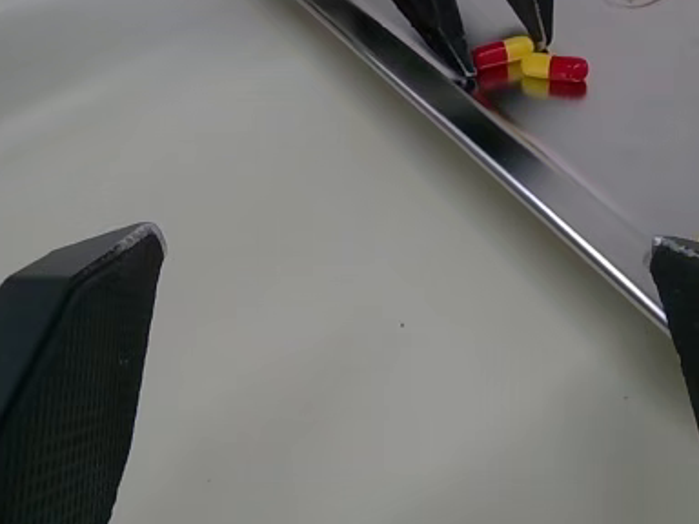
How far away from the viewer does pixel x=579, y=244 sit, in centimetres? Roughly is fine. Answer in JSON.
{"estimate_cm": 14}
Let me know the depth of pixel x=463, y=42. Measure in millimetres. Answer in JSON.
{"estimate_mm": 208}
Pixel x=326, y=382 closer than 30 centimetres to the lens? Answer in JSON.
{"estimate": true}
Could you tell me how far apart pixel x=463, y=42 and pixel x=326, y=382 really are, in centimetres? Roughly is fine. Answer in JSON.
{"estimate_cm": 11}
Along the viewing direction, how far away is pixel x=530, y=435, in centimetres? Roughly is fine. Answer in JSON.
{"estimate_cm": 15}
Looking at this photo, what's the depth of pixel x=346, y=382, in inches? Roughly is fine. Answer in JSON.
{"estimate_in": 6}
